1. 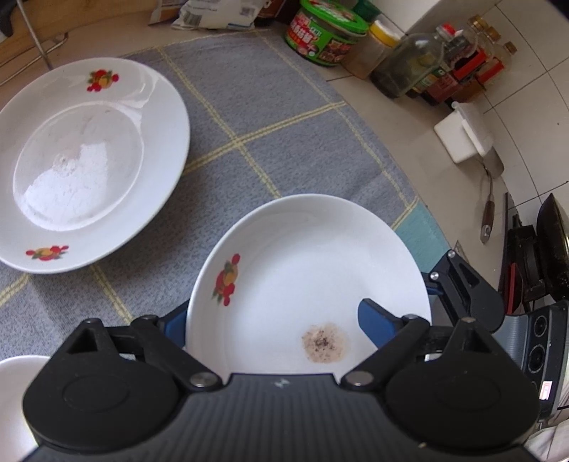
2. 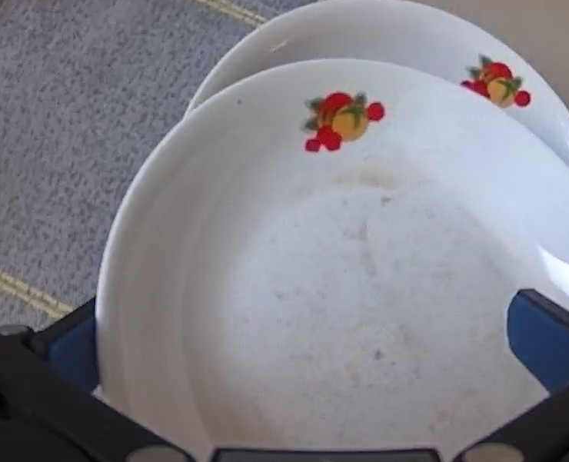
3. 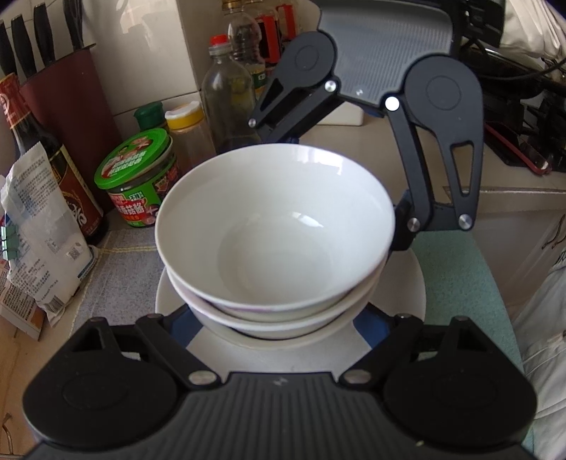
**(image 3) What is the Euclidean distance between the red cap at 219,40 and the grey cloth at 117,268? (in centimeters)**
28.8 centimeters

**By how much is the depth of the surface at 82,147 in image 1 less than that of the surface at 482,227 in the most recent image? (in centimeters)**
11.4 centimeters

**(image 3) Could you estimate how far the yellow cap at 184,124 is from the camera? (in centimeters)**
28.1 centimeters

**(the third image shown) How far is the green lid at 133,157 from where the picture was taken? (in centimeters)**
24.9 centimeters

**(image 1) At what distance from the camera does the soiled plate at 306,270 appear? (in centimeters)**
17.8 centimeters

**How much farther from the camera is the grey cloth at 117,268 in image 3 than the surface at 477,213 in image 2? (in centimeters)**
5.9 centimeters

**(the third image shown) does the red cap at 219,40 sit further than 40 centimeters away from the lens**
no

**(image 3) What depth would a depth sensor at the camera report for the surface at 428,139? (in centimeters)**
35.3 centimeters

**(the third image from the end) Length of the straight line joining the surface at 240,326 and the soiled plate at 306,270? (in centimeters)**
5.8 centimeters

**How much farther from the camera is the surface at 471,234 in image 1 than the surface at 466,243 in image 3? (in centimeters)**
15.6 centimeters

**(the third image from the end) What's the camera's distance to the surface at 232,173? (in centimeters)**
21.0 centimeters

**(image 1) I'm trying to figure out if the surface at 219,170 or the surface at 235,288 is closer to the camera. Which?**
the surface at 235,288

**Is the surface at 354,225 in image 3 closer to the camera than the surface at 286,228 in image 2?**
yes

